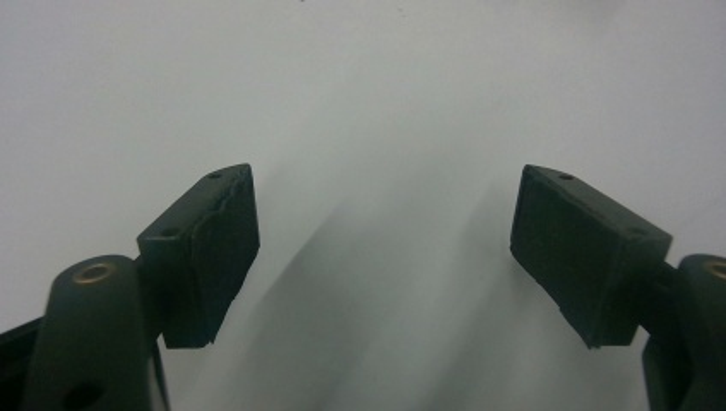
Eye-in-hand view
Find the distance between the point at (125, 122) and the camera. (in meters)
About 0.146 meters
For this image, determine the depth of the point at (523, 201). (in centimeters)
About 9.5 centimeters
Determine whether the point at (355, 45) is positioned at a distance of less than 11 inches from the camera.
Yep
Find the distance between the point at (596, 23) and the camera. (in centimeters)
About 14.5 centimeters
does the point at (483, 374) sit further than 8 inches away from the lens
Nope
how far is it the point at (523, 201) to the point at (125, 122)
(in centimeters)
About 14.8 centimeters
